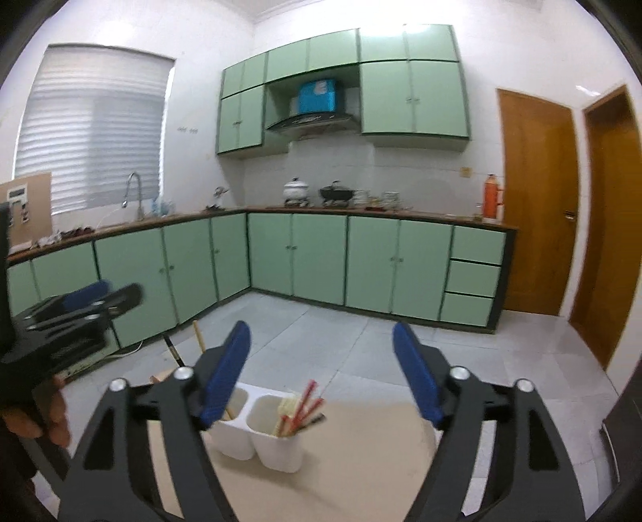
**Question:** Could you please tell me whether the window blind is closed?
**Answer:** Yes, the window blind is closed.

**Question:** Is the point at x=277, y=457 set back farther from the camera than the point at x=394, y=122? Write 1 for yes and 0 for no.
**Answer:** 0

**Question:** So is the grey tiled floor at x=361, y=345 further from the camera than 0.9 meters, would you say? Write 1 for yes and 0 for no.
**Answer:** 1

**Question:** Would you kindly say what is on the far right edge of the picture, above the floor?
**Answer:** It is a brown wooden door.

**Question:** What is the Euclidean distance between the holder at x=261, y=438 and the grey tiled floor at x=361, y=345?
**Answer:** 1.29 meters

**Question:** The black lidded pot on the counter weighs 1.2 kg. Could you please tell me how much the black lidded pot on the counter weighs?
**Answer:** The black lidded pot weighs 1.2 kg.

**Question:** camera to the holder at x=261, y=438 distance pls
**Answer:** 0.24 meters

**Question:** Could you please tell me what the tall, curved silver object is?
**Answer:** It is a kitchen tap.

